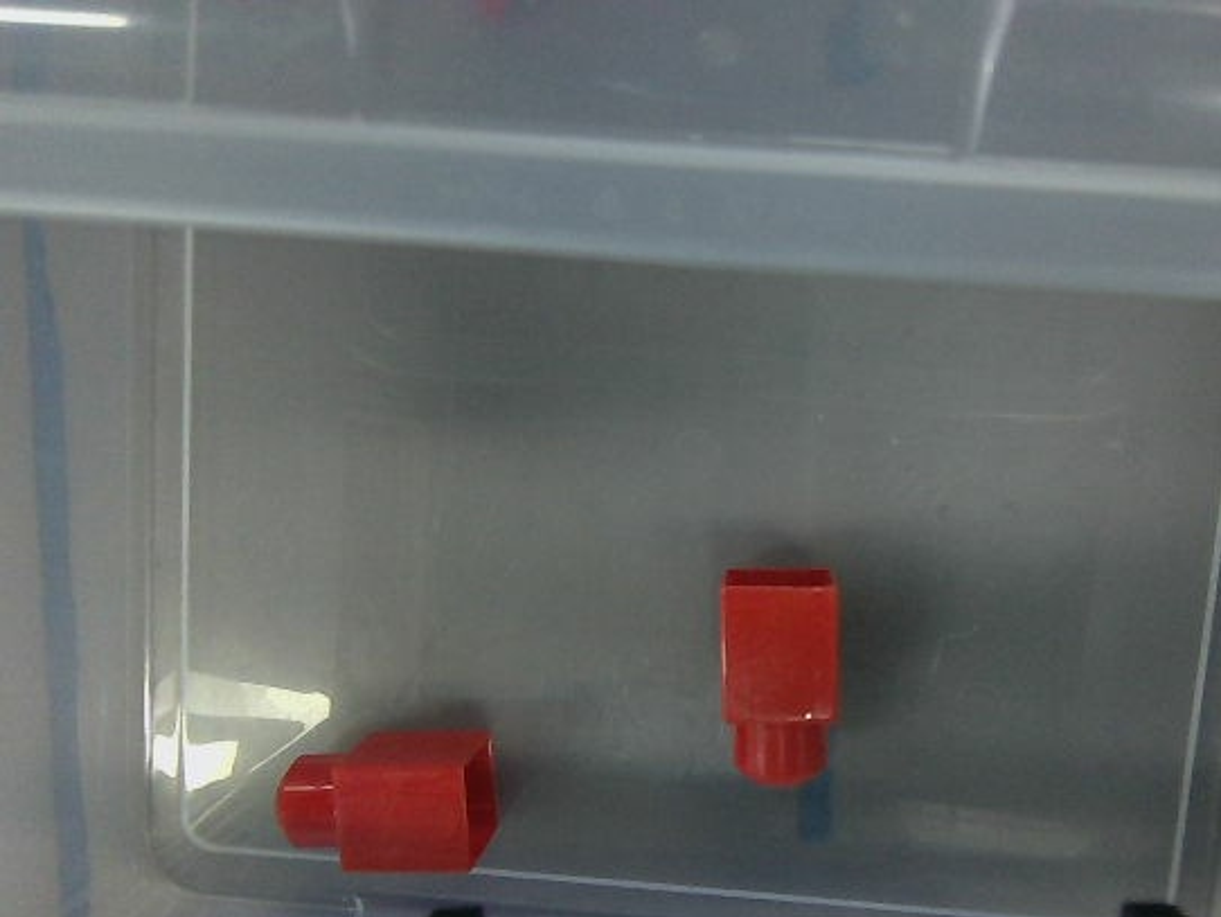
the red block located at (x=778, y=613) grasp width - 3 cm.
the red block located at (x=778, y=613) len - 6 cm.
